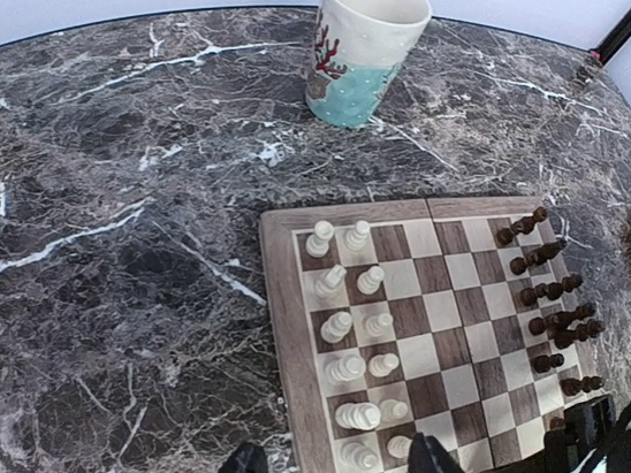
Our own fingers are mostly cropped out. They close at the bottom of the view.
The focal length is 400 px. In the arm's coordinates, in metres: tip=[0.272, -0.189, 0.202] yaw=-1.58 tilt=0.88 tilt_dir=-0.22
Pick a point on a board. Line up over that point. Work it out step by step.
Board: at (463, 343)
Where the gripper would land: (275, 433)
Error right in the picture ≈ 0.142 m
Error up in the picture ≈ 0.063 m
Picture right, in the arm's axes = (cos(yaw), sin(yaw)) = (cos(-1.58), sin(-1.58)) = (-0.009, -1.000)
Picture up, in the arm's axes = (-sin(yaw), cos(yaw)) = (1.000, -0.009)
Move = error right × picture right + error up × picture up = 0.142 × (-0.009, -1.000) + 0.063 × (1.000, -0.009) = (0.062, -0.143) m
Target = tip + move = (0.272, -0.189) + (0.062, -0.143) = (0.334, -0.332) m
Length of the move = √(0.062² + (-0.143)²) = 0.156 m
Already lined up (within 0.02 m)? 0.156 ≥ 0.02, so no
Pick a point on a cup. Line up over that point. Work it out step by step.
Cup: at (346, 93)
Where the gripper would land: (275, 433)
Error right in the picture ≈ 0.046 m
Error up in the picture ≈ 0.276 m
Picture right, in the arm's axes = (cos(yaw), sin(yaw)) = (cos(-1.58), sin(-1.58)) = (-0.009, -1.000)
Picture up, in the arm's axes = (-sin(yaw), cos(yaw)) = (1.000, -0.009)
Move = error right × picture right + error up × picture up = 0.046 × (-0.009, -1.000) + 0.276 × (1.000, -0.009) = (0.276, -0.048) m
Target = tip + move = (0.272, -0.189) + (0.276, -0.048) = (0.548, -0.237) m
Length of the move = √(0.276² + (-0.048)²) = 0.280 m
Already lined up (within 0.02 m)? 0.280 ≥ 0.02, so no
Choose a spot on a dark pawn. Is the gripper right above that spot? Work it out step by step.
Dark pawn: at (542, 364)
Where the gripper would land: (275, 433)
Error right in the picture ≈ 0.217 m
Error up in the picture ≈ 0.041 m
Picture right, in the arm's axes = (cos(yaw), sin(yaw)) = (cos(-1.58), sin(-1.58)) = (-0.009, -1.000)
Picture up, in the arm's axes = (-sin(yaw), cos(yaw)) = (1.000, -0.009)
Move = error right × picture right + error up × picture up = 0.217 × (-0.009, -1.000) + 0.041 × (1.000, -0.009) = (0.039, -0.217) m
Target = tip + move = (0.272, -0.189) + (0.039, -0.217) = (0.311, -0.406) m
Length of the move = √(0.039² + (-0.217)²) = 0.220 m
Lined up (within 0.02 m)? 0.220 ≥ 0.02, so no
